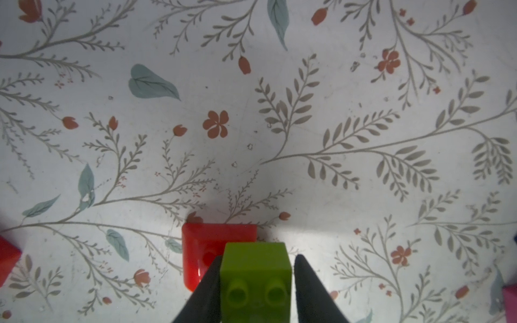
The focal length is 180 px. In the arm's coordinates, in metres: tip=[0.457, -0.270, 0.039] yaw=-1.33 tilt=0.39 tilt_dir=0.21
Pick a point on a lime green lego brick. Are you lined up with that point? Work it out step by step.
Lime green lego brick: pixel (255, 279)
Spot straight below the gripper: (258, 263)
Gap right in the picture ≈ -0.001 m
Gap up in the picture ≈ 0.008 m (measured in the arm's xy plane; from this camera angle, the point appears below the landing spot)
Picture right, in the arm's axes = (cos(yaw), sin(yaw)) = (cos(-1.33), sin(-1.33)) = (0.238, -0.971)
Picture up, in the arm's axes = (-sin(yaw), cos(yaw)) = (0.971, 0.238)
Move = gap right × picture right + gap up × picture up = -0.001 × (0.238, -0.971) + 0.008 × (0.971, 0.238) = (0.008, 0.003) m
Target = tip + move = (0.457, -0.270) + (0.008, 0.003) = (0.465, -0.267) m
Length of the move = √(0.008² + 0.003²) = 0.009 m
Lined up (within 0.02 m)? 0.009 < 0.02, so yes
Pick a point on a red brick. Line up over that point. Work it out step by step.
Red brick: pixel (204, 246)
Spot straight below the gripper: (258, 263)
Gap right in the picture ≈ -0.031 m
Gap up in the picture ≈ 0.004 m
Picture right, in the arm's axes = (cos(yaw), sin(yaw)) = (cos(-1.33), sin(-1.33)) = (0.238, -0.971)
Picture up, in the arm's axes = (-sin(yaw), cos(yaw)) = (0.971, 0.238)
Move = gap right × picture right + gap up × picture up = -0.031 × (0.238, -0.971) + 0.004 × (0.971, 0.238) = (-0.003, 0.031) m
Target = tip + move = (0.457, -0.270) + (-0.003, 0.031) = (0.454, -0.239) m
Length of the move = √((-0.003)² + 0.031²) = 0.031 m
Lined up to begin with (within 0.02 m)? 0.031 ≥ 0.02, so no
